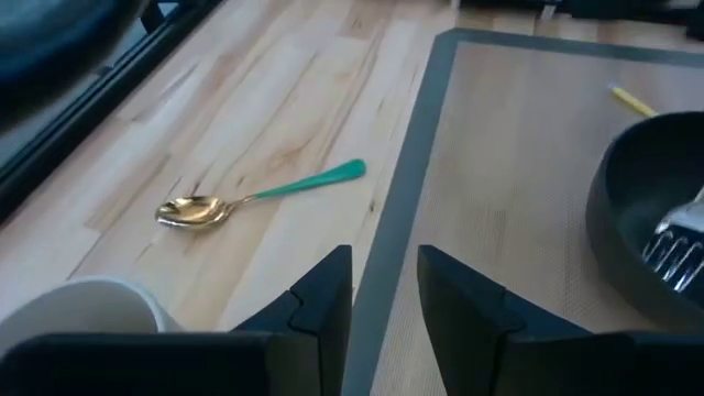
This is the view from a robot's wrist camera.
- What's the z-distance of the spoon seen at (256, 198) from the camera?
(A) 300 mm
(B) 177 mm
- (A)
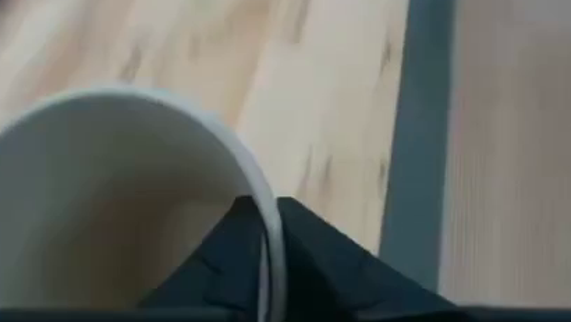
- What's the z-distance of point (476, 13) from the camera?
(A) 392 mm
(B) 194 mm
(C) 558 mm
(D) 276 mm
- (D)
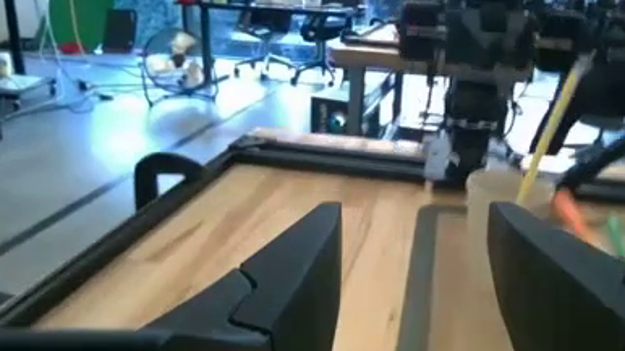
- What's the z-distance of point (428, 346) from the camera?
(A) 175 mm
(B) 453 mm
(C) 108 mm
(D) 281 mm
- (B)
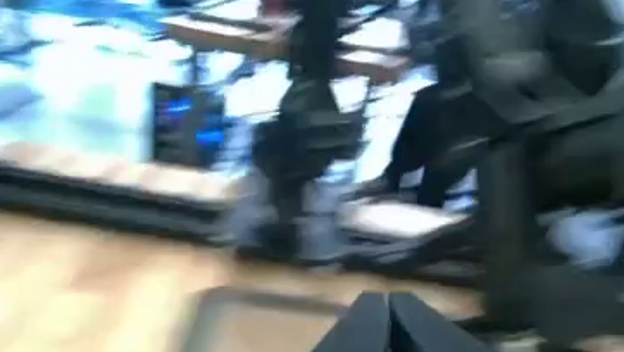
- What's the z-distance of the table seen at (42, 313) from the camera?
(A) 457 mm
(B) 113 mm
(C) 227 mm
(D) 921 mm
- (A)
